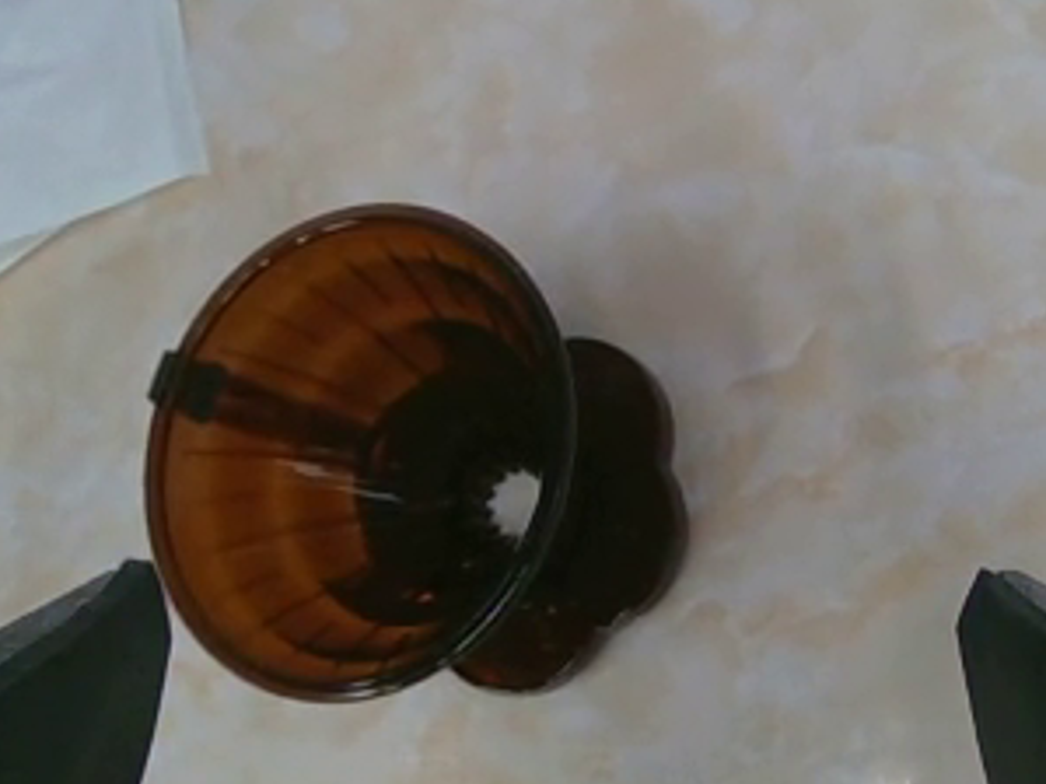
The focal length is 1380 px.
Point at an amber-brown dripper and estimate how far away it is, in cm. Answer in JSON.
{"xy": [407, 481], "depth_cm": 35.8}
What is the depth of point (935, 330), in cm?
32.4
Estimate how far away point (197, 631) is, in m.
0.289
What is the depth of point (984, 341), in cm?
31.9
